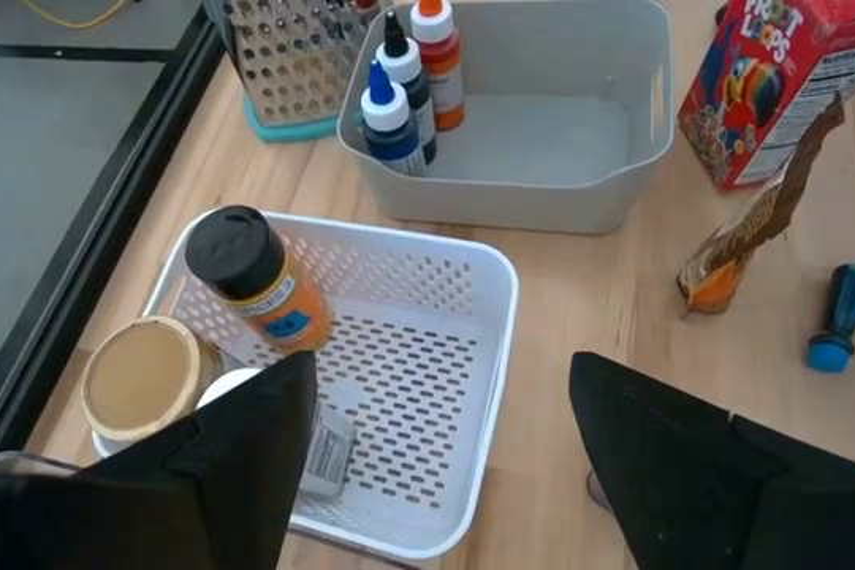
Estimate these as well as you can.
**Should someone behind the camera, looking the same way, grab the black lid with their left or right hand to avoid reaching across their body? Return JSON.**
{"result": "left"}

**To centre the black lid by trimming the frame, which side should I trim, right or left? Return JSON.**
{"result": "right"}

